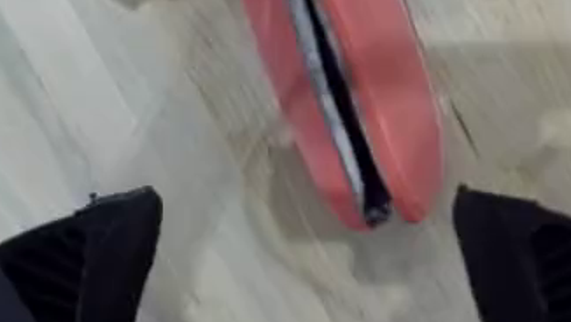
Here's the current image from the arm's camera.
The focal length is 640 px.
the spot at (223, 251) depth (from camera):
0.430 metres.
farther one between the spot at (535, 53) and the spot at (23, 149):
The spot at (23, 149).
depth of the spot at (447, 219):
0.399 metres.
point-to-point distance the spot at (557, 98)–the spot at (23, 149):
0.349 metres.
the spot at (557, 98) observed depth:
0.376 metres.
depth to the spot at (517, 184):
0.387 metres.
